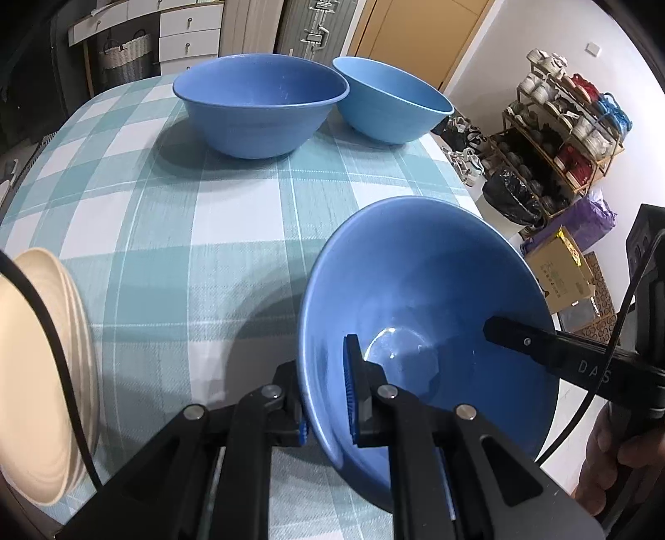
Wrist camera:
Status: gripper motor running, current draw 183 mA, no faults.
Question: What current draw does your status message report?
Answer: 183 mA

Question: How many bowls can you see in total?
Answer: Three bowls

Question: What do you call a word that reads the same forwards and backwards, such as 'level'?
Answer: A word like that is called a palindrome.

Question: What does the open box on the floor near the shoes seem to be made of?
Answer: It seems to be made of cardboard.

Question: How far is the surface at (487,393) from me, looking through this camera? Use centimetres. Tell me briefly.
Answer: Close to 14.2 cm.

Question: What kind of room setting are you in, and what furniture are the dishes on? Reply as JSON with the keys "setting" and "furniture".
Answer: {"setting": "indoor room in a home", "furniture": "table"}

Question: What's the distance from my viewpoint to the surface at (150,182)? Use centimetres. Tell me briefly.
Answer: Somewhere near 19.4 cm.

Question: How much distance separates the camera from the surface at (339,477)? Use centimetres. Tell me briefly.
Answer: 13.1 cm.

Question: Okay, the glossy blue ceramic bowl at (424,316) versus the surface at (486,185): which one's closer to the camera? Tell me briefly.
Answer: Looks like the glossy blue ceramic bowl at (424,316).

